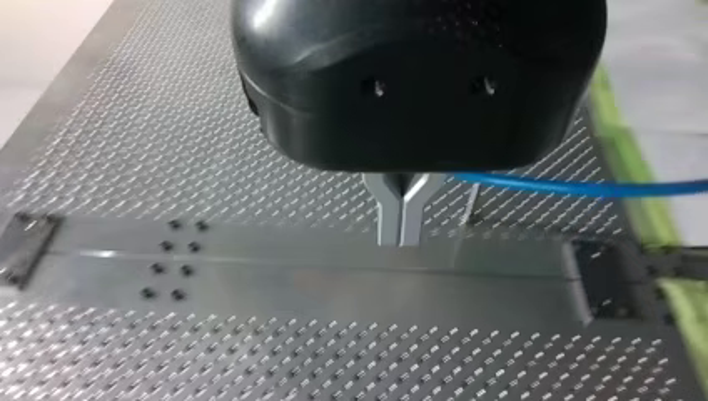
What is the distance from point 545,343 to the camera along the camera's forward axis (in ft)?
1.631

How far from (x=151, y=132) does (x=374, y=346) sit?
42.3 cm

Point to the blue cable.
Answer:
(576, 184)

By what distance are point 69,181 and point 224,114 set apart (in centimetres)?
21.3

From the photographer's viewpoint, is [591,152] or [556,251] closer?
[556,251]

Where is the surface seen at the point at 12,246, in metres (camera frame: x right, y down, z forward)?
(-0.372, 0.032, 0.545)

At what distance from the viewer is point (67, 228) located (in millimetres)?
569

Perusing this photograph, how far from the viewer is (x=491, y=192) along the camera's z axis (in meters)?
0.628

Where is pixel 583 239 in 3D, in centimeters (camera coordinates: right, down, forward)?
(25.5, 2.7, 58.0)

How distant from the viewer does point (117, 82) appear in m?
0.749

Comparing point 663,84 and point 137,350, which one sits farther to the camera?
point 663,84

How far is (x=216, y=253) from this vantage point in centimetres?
55.4

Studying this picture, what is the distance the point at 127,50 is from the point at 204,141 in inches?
10.38

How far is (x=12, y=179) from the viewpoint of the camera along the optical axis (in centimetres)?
61.5

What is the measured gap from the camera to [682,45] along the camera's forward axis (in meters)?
0.890

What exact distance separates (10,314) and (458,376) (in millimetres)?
436

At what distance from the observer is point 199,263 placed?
1.787 feet

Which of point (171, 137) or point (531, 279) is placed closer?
point (531, 279)
